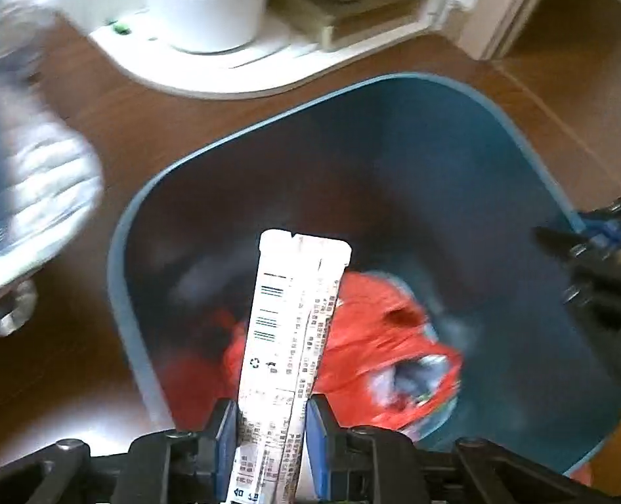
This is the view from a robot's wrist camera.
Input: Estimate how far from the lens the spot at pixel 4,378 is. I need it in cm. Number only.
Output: 43.6
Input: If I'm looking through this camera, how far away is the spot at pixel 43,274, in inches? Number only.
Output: 19.6
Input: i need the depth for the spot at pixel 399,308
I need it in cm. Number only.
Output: 43.1
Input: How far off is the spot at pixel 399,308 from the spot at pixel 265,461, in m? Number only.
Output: 0.310
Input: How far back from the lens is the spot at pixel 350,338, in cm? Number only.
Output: 41.0
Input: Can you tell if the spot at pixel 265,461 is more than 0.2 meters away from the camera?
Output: no
